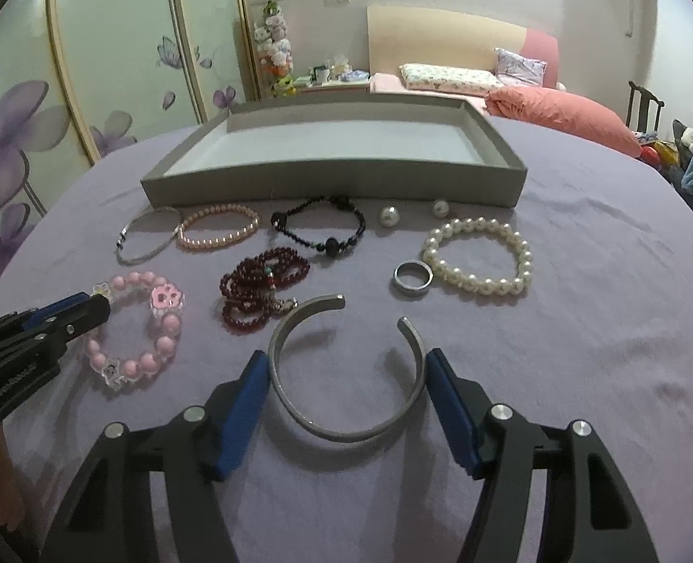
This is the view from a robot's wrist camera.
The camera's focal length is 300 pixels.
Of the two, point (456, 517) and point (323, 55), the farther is point (323, 55).
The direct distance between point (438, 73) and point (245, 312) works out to 194.7 centimeters.
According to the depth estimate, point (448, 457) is 10.0 centimeters from the camera.
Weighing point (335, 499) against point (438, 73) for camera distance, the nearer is point (335, 499).
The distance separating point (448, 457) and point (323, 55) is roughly 236.5 centimeters.
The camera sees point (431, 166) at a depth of 18.5 centimeters.
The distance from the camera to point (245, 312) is 15.4 centimeters.
